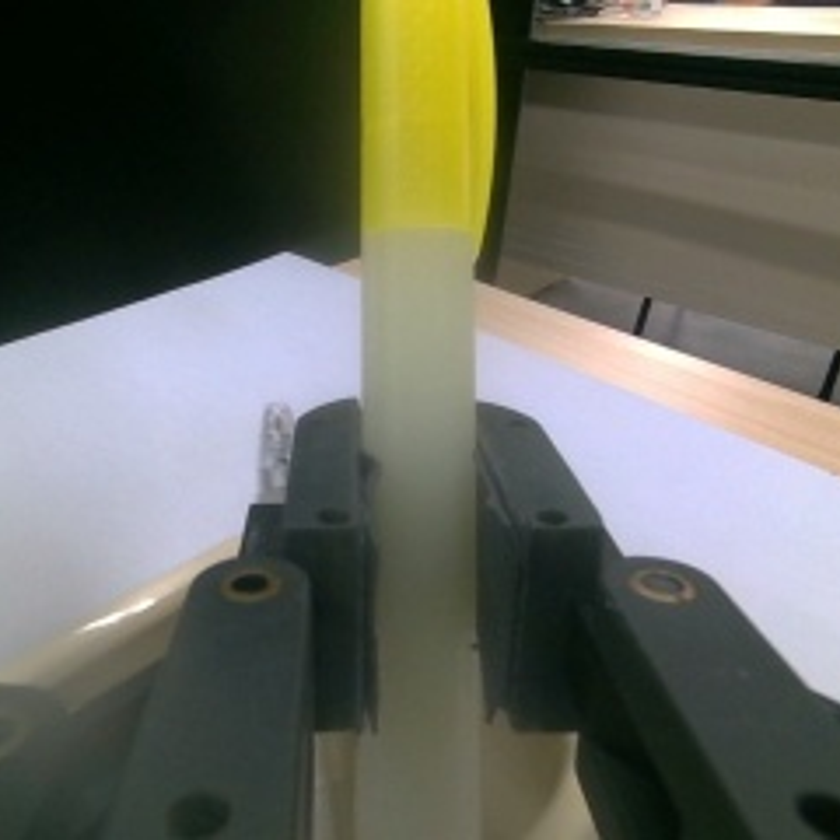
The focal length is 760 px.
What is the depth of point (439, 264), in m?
0.091
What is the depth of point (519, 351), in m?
0.439
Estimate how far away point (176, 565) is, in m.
0.296
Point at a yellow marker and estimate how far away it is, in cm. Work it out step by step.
Location: (425, 36)
Opposite edges: (367, 419), (475, 420)
Size in the image = sqrt((475 - 367)**2 + (420 - 419)**2) = 108 px
Real size ~ 1.3 cm
Distance = focal length * real size / size in the image = 760 * 1.3 / 108 = 9.1 cm
